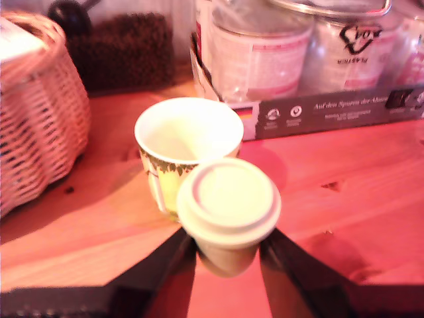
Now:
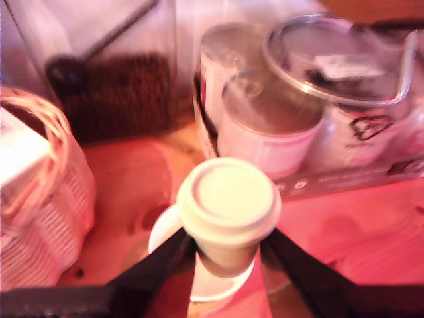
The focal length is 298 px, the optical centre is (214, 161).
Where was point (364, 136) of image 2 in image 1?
[355, 48]
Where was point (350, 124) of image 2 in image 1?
[340, 35]
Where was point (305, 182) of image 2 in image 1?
[300, 108]
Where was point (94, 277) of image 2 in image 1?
[84, 192]
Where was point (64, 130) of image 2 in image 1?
[58, 34]
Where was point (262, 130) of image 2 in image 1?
[250, 33]
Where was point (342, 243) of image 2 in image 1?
[343, 168]
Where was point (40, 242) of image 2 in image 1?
[26, 121]
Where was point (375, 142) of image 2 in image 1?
[368, 57]
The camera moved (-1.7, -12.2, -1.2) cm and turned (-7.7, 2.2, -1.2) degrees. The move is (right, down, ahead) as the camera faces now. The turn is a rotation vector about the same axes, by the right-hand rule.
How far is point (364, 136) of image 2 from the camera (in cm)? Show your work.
Same point in image 1: (355, 48)
Lens distortion: small
Without the rotation = (355, 48) rotated by (7.7, -2.2, 1.2) degrees = (352, 5)
Parallax in y = 5 − 136 = -131 px
Pixels from centre = 5 − 161 = -156 px
Depth = (focal length × move down − pixels from centre × move ahead) / parallax = (298 × (-12.2) − (-156) × (-1.2)) / (-131) = (-3635.6 − 187.2) / (-131) = -3822.8 / (-131) = 29.2 cm
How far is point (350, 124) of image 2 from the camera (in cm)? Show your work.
Same point in image 1: (340, 35)
Lens distortion: small
Without the rotation = (340, 35) rotated by (7.7, -2.2, 1.2) degrees = (338, -10)
Parallax in y = -10 − 124 = -134 px
Pixels from centre = -10 − 161 = -171 px
Depth = (focal length × move down − pixels from centre × move ahead) / parallax = (298 × (-12.2) − (-171) × (-1.2)) / (-134) = (-3635.6 − 205.2) / (-134) = -3840.8 / (-134) = 28.7 cm
